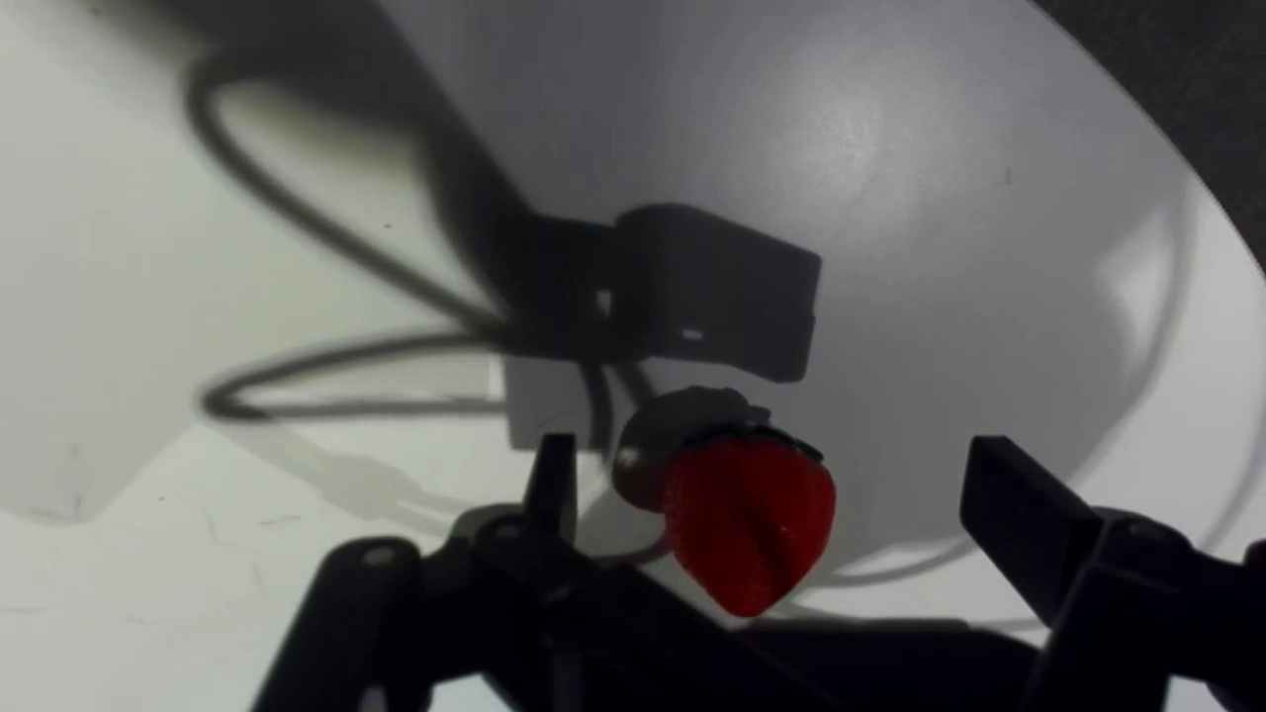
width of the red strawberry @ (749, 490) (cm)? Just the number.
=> 4.6
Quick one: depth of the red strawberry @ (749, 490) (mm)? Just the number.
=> 189
